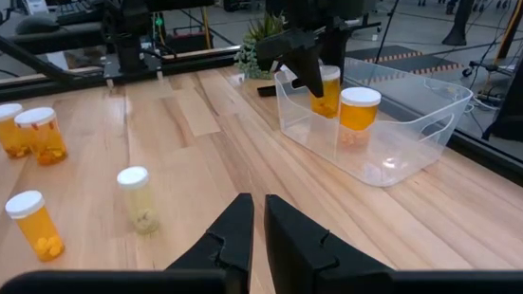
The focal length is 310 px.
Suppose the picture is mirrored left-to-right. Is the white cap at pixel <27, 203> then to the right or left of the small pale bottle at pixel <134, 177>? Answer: right
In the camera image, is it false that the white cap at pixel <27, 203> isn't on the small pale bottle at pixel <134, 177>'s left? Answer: yes
